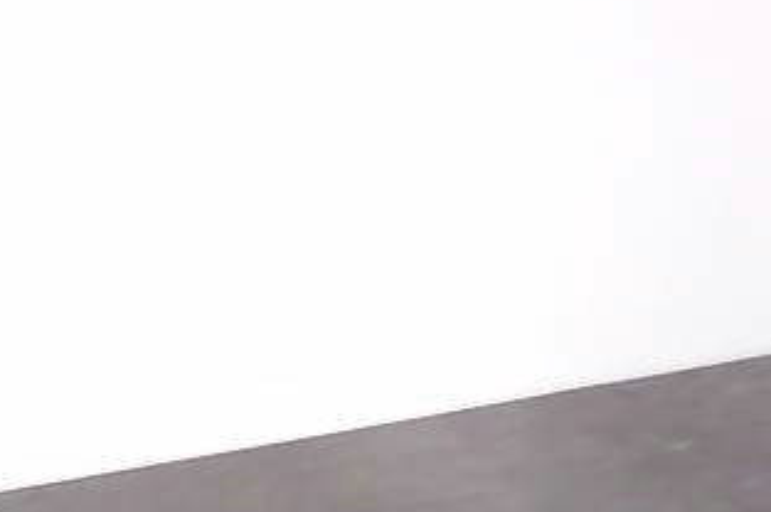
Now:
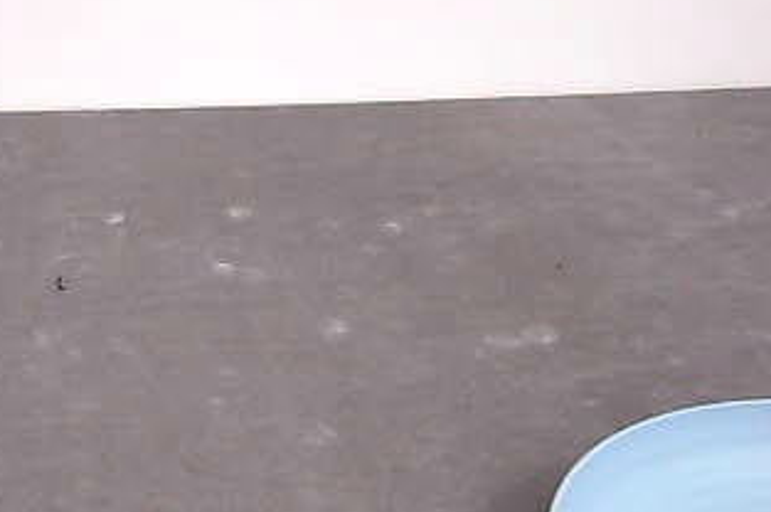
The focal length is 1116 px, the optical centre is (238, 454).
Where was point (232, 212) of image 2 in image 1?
out of view
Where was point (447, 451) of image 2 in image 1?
out of view
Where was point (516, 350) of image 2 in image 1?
out of view
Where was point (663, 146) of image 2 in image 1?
[516, 470]
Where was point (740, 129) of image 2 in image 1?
[580, 440]
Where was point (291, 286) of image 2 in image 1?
out of view
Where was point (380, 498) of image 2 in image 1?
out of view
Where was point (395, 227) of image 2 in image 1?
out of view
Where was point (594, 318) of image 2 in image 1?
out of view
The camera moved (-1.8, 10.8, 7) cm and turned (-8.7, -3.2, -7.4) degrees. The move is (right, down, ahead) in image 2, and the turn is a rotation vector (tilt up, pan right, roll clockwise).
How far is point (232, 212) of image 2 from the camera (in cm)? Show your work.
In image 1: out of view, so can't triangulate
Estimated depth ≈ 57.0 cm
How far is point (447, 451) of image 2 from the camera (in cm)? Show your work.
In image 1: out of view, so can't triangulate
Estimated depth ≈ 38.7 cm
